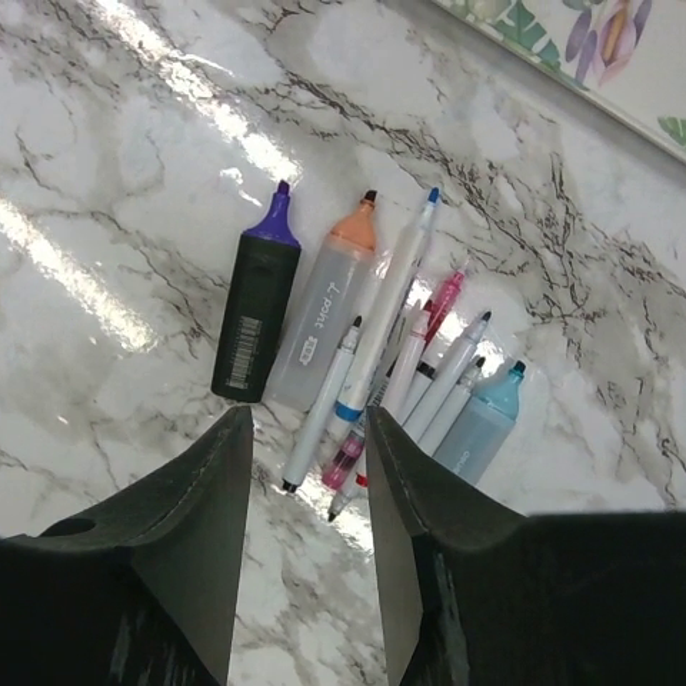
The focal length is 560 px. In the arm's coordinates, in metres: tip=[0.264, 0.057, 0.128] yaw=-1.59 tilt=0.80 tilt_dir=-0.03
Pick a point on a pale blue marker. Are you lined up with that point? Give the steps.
Pale blue marker: at (483, 422)
Spot straight below the gripper: (315, 373)
Offset right in the image ≈ 0.074 m
Offset up in the image ≈ -0.024 m
Image right, in the arm's axes = (cos(yaw), sin(yaw)) = (cos(-1.59), sin(-1.59)) = (-0.019, -1.000)
Image up, in the arm's axes = (-sin(yaw), cos(yaw)) = (1.000, -0.019)
Move = offset right × image right + offset up × image up = 0.074 × (-0.019, -1.000) + (-0.024) × (1.000, -0.019) = (-0.025, -0.074) m
Goal = tip + move = (0.264, 0.057) + (-0.025, -0.074) = (0.239, -0.017) m
Length of the move = √((-0.025)² + (-0.074)²) = 0.078 m
Lined up (within 0.02 m)? 0.078 ≥ 0.02, so no
